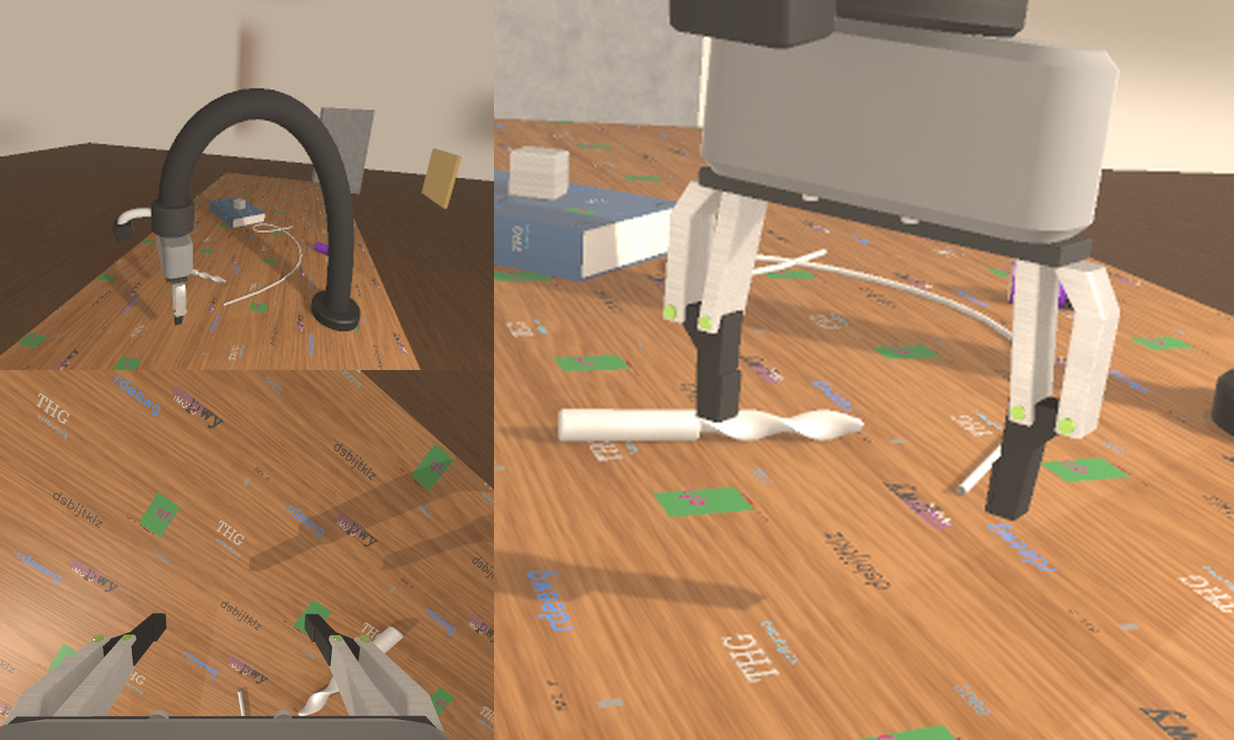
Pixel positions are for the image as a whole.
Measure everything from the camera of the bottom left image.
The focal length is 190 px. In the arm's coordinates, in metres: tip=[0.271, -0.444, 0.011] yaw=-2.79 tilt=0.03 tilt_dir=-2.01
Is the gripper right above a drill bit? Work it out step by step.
Drill bit: pixel (322, 695)
Spot straight below the gripper: (236, 598)
Gap right in the picture ≈ 0.082 m
Gap up in the picture ≈ -0.095 m
Picture right, in the arm's axes = (cos(yaw), sin(yaw)) = (cos(-2.79), sin(-2.79)) = (-0.939, -0.344)
Picture up, in the arm's axes = (-sin(yaw), cos(yaw)) = (0.344, -0.939)
Move = gap right × picture right + gap up × picture up = 0.082 × (-0.939, -0.344) + (-0.095) × (0.344, -0.939) = (-0.110, 0.061) m
Goal = tip + move = (0.271, -0.444) + (-0.110, 0.061) = (0.161, -0.383) m
Length of the move = √((-0.110)² + 0.061²) = 0.126 m
Lined up (within 0.02 m)? 0.126 ≥ 0.02, so no
